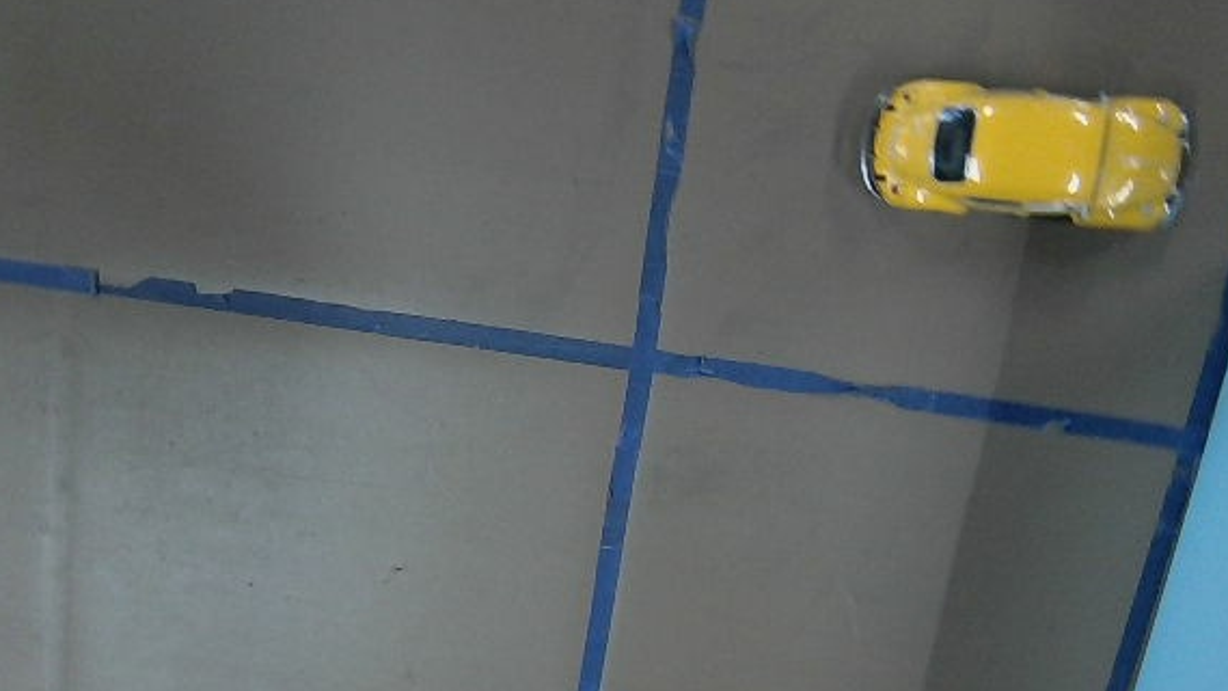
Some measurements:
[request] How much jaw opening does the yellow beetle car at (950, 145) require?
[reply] about 44 mm
